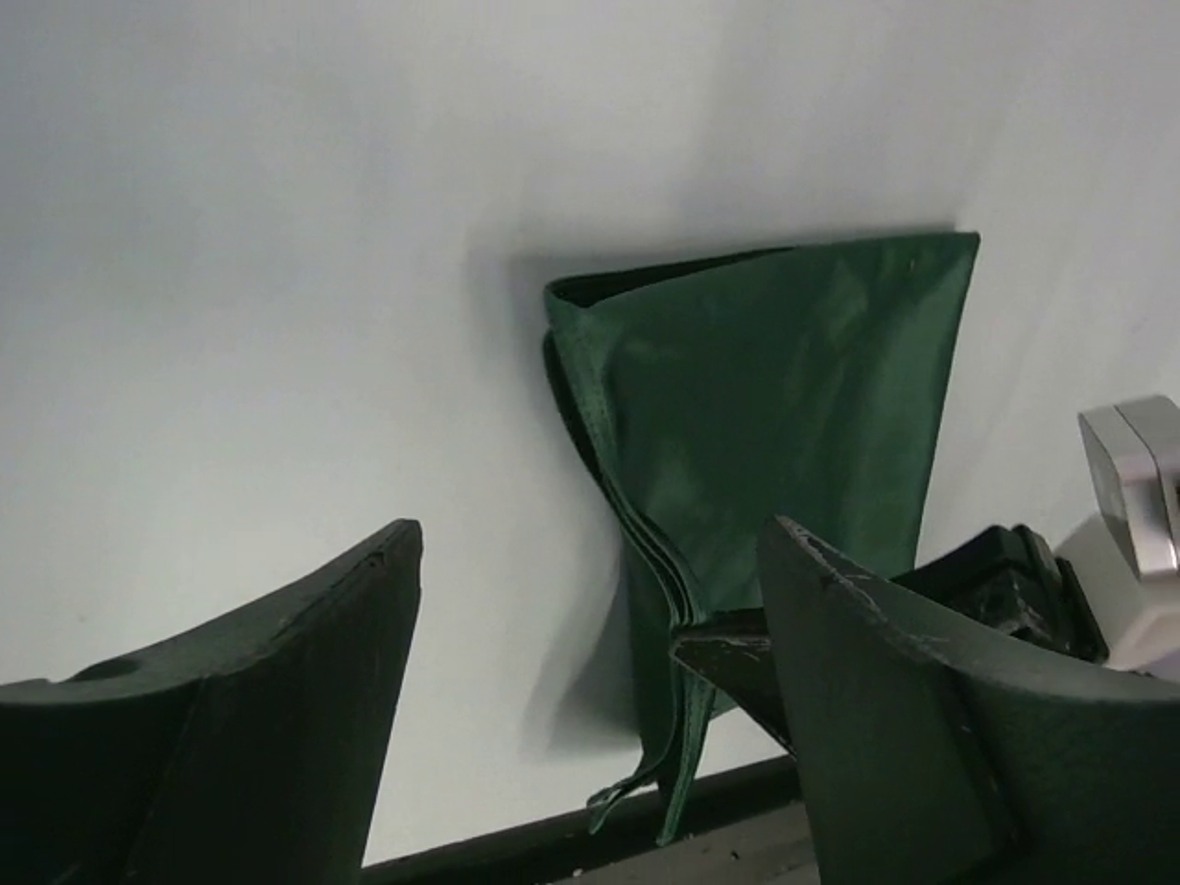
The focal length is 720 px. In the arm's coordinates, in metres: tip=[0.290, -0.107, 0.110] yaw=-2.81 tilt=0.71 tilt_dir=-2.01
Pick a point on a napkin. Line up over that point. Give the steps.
Napkin: at (793, 406)
Going straight down, the gripper lands at: (420, 398)
Error right in the picture ≈ 0.167 m
Error up in the picture ≈ -0.033 m
Picture right, in the arm's axes = (cos(yaw), sin(yaw)) = (cos(-2.81), sin(-2.81)) = (-0.946, -0.326)
Picture up, in the arm's axes = (-sin(yaw), cos(yaw)) = (0.326, -0.946)
Move = error right × picture right + error up × picture up = 0.167 × (-0.946, -0.326) + (-0.033) × (0.326, -0.946) = (-0.169, -0.023) m
Target = tip + move = (0.290, -0.107) + (-0.169, -0.023) = (0.121, -0.130) m
Length of the move = √((-0.169)² + (-0.023)²) = 0.171 m
Lined up already (within 0.02 m)? 0.171 ≥ 0.02, so no
